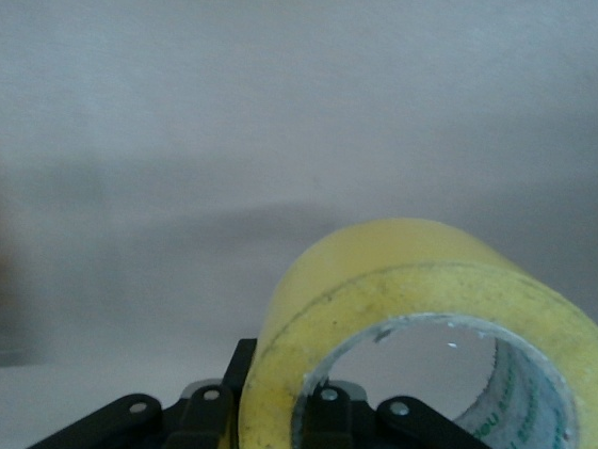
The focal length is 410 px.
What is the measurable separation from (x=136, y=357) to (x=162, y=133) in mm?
179

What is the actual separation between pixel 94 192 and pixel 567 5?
0.333m

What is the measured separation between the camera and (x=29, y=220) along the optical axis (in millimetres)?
302

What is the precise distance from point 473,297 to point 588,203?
0.231 m

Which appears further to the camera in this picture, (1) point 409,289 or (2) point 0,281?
(2) point 0,281

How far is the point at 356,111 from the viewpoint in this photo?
0.891 ft

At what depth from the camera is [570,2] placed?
0.815 feet

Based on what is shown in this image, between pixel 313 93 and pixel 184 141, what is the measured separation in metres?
0.093

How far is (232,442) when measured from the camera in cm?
11.7

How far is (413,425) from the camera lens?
0.103 metres

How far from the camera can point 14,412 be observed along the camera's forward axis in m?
0.349

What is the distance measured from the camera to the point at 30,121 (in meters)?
0.283

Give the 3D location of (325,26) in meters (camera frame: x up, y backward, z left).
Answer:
(0.125, -0.259, -0.017)

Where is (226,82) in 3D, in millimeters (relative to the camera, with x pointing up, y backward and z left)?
(93, -270, 47)

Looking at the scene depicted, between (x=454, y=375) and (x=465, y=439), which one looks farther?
(x=454, y=375)

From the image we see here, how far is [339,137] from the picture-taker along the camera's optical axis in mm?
277

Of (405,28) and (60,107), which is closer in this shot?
(405,28)

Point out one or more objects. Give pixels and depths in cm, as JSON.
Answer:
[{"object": "tape", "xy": [431, 273], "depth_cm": 11.2}]
